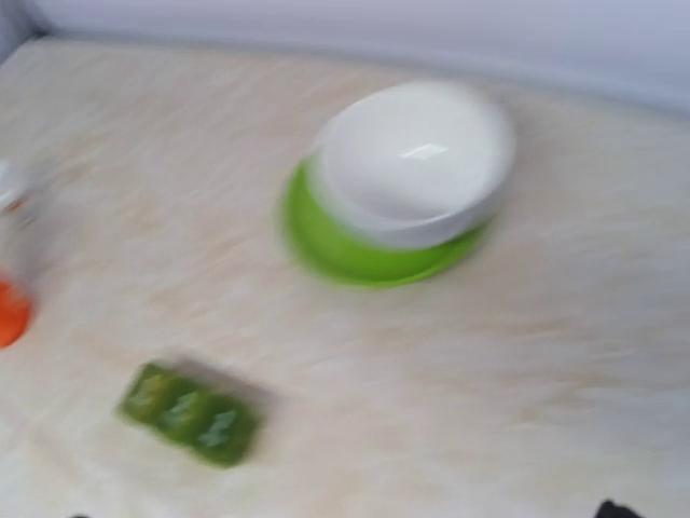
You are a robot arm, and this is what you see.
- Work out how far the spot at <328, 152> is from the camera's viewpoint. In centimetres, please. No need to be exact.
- The depth is 35 cm.
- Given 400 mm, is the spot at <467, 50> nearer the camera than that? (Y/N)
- N
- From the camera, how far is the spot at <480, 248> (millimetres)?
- Estimated at 366 mm.
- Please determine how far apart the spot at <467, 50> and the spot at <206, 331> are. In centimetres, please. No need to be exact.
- roughly 34 cm
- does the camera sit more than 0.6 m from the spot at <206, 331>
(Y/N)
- N
